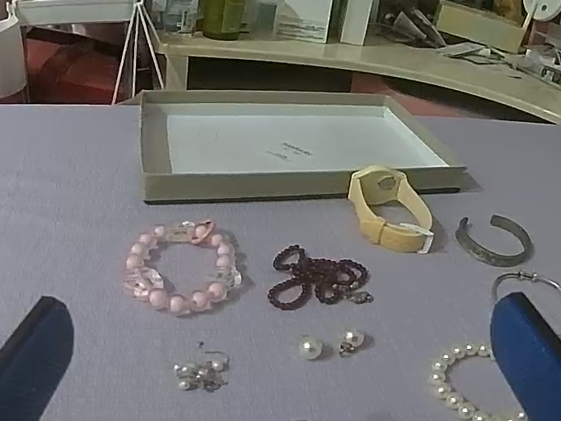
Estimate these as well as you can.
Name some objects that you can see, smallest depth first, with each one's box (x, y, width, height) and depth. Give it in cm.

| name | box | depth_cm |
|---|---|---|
| pink bead bracelet | [124, 220, 118, 96] | 30.3 |
| yellow wristwatch | [349, 166, 85, 88] | 41.5 |
| shallow white box | [141, 91, 325, 111] | 49.4 |

